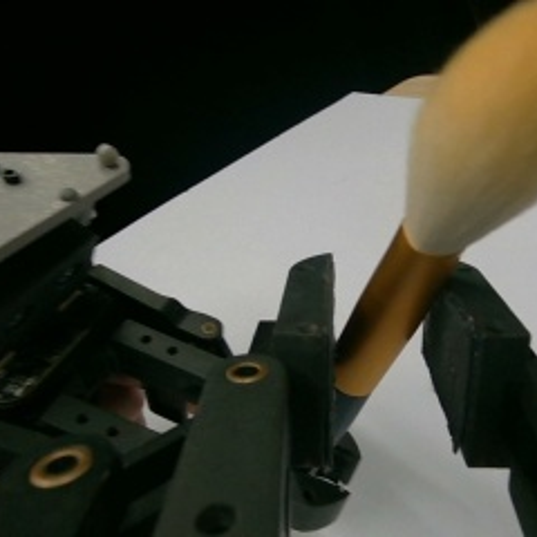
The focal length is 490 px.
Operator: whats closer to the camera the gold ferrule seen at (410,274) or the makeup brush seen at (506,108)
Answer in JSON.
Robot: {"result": "makeup brush"}
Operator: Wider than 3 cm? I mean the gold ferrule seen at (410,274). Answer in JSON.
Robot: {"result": false}
